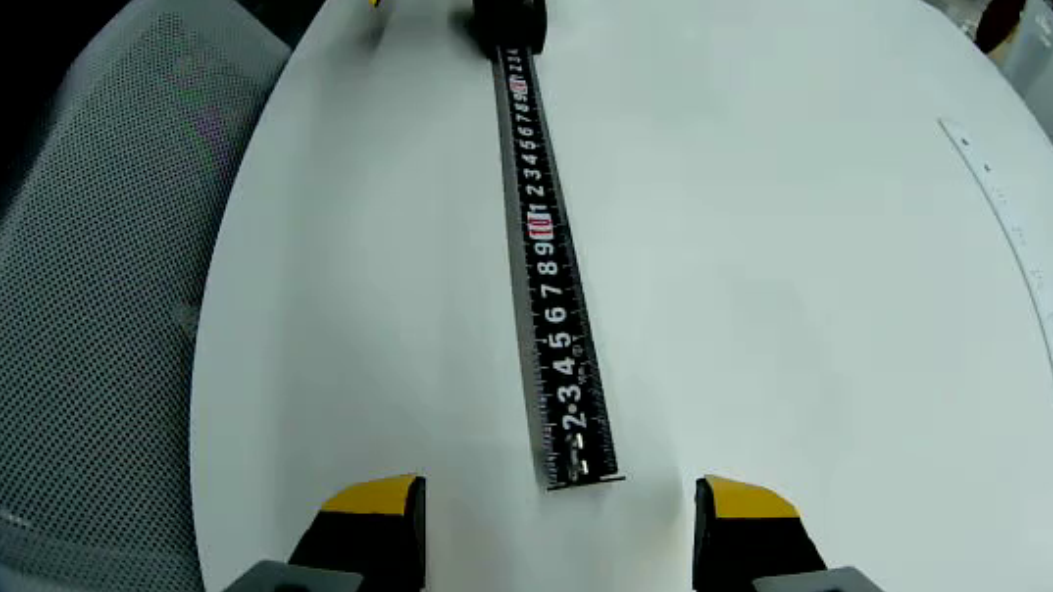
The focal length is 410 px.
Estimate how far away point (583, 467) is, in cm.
13.1
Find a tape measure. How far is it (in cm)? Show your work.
Pixel: (553, 326)
Edge pixels: (514, 272), (576, 260)
Size in the image = √((576 - 514)² + (272 - 260)²) = 63 px
Physical size ≈ 2.6 cm
Distance from the camera = focal length × physical size / size in the image = 410 × 2.6 / 63 = 16.9 cm
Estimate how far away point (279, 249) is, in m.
0.179
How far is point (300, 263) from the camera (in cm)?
17.5
